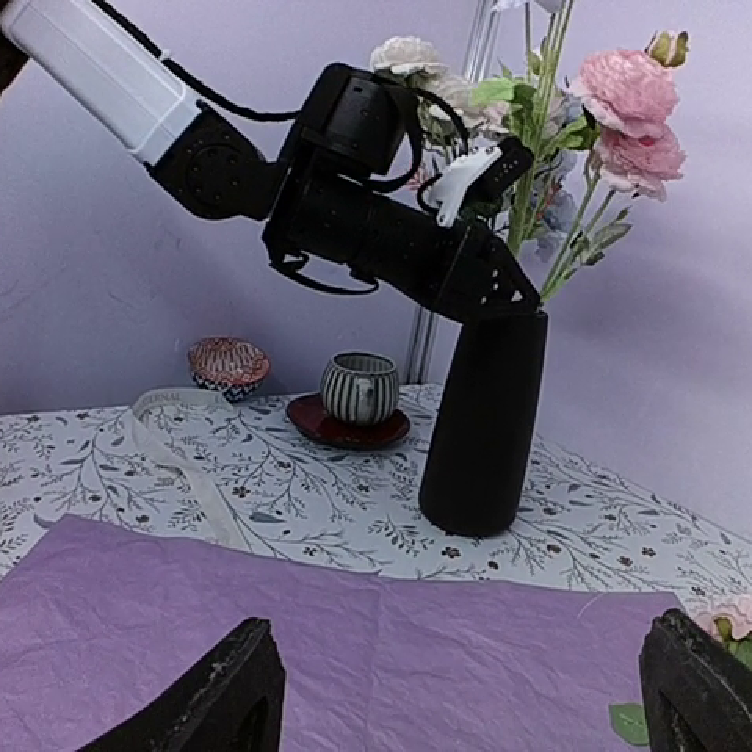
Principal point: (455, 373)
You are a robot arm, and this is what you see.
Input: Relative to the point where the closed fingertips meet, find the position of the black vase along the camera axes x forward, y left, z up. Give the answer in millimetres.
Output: (370, -22, -6)
